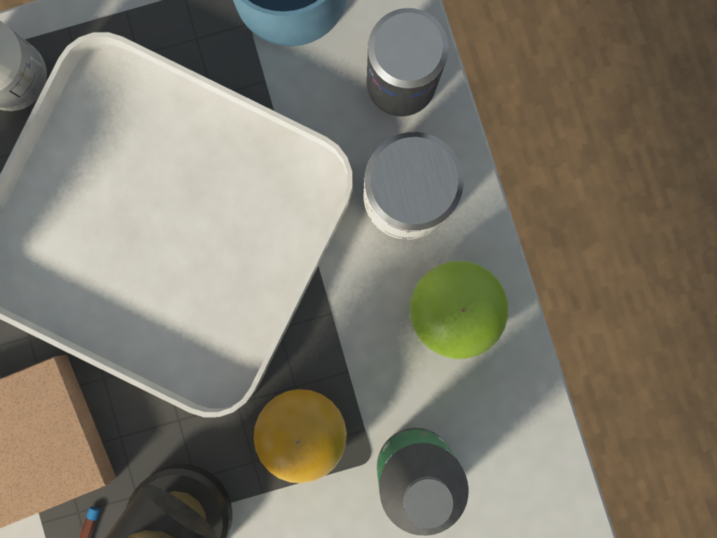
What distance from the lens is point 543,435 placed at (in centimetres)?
95.2

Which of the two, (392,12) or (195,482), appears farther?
(195,482)

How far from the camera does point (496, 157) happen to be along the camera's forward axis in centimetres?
184.4

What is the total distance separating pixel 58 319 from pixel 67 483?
12.4cm

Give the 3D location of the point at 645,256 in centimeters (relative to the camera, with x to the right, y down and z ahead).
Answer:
(41.8, -1.9, 184.0)

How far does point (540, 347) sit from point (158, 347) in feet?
0.944

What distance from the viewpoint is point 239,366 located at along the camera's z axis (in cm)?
94.9

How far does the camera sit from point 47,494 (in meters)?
0.910

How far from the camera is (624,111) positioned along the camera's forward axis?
184.6cm

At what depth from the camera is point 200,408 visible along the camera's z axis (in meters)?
0.928

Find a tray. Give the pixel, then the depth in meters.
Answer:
(163, 223), 0.952 meters

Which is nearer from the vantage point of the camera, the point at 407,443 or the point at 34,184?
the point at 407,443

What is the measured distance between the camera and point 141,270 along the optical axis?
0.951 metres

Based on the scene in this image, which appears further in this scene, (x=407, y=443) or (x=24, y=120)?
(x=24, y=120)

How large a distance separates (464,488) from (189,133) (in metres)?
0.341

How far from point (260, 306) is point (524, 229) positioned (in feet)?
3.112

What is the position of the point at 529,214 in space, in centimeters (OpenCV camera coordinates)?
(25.0, -7.9, 184.1)

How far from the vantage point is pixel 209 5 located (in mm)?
960
